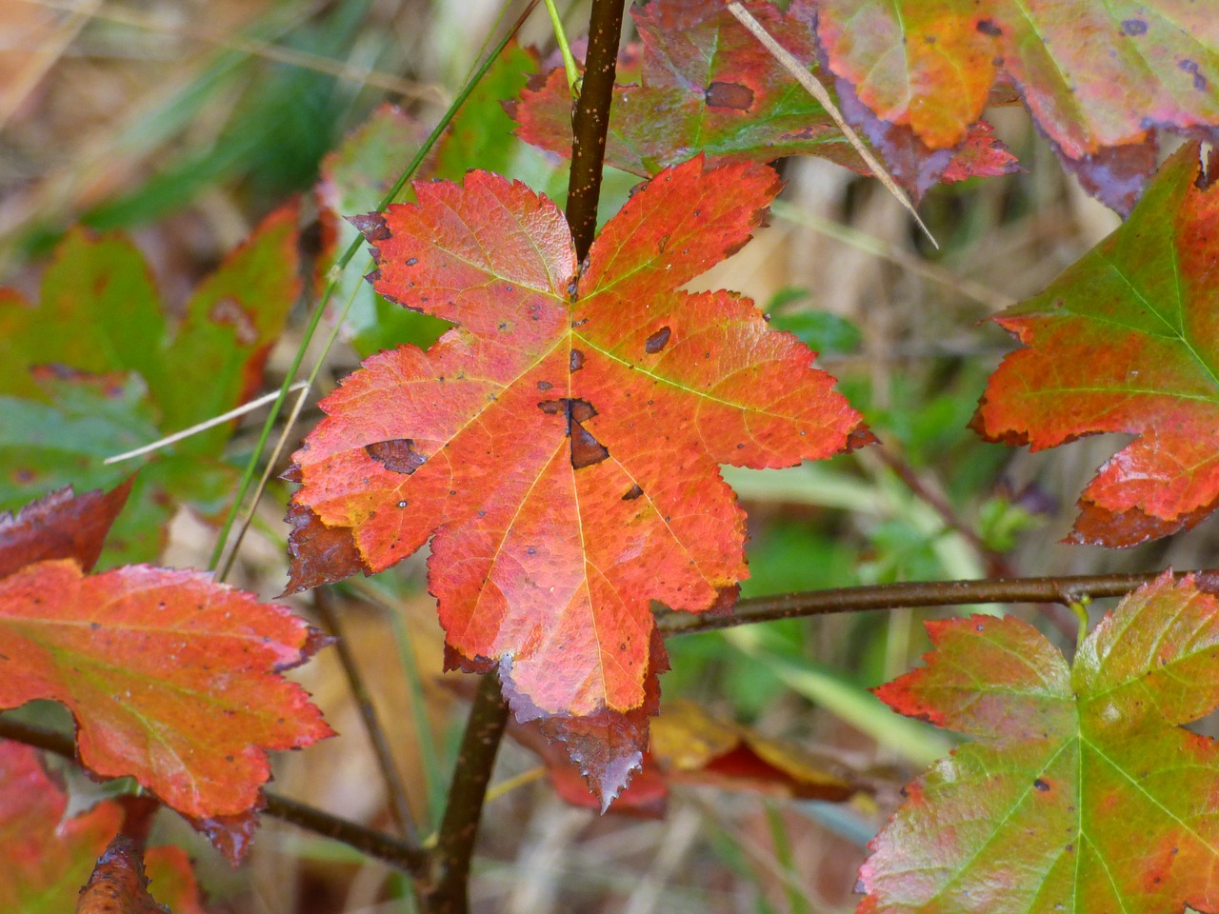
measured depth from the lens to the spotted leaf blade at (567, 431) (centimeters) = 19.9
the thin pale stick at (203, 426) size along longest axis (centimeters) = 3.4
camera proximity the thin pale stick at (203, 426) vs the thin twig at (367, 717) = thin pale stick
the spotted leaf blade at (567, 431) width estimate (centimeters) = 7.2
